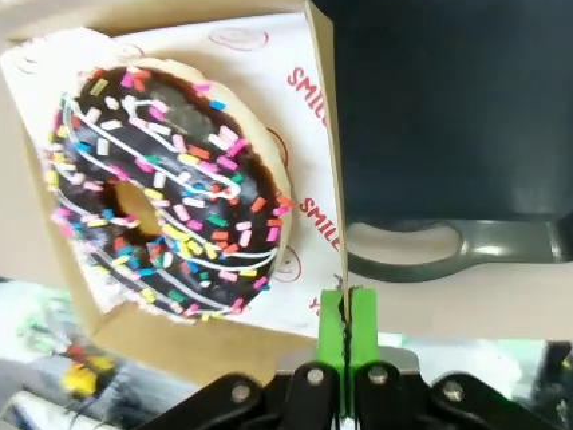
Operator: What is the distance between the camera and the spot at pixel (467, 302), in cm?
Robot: I'd estimate 36.8 centimeters.
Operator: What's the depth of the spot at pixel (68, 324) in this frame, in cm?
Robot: The spot at pixel (68, 324) sits about 83.7 centimeters away.
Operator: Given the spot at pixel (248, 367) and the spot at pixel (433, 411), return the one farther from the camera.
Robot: That would be the spot at pixel (248, 367).
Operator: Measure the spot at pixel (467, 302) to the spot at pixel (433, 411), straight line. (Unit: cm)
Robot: It's about 29.6 centimeters.
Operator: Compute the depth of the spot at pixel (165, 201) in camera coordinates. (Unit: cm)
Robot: 14.4 centimeters or so.
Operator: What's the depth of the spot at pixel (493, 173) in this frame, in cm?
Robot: I'd say 29.9 centimeters.
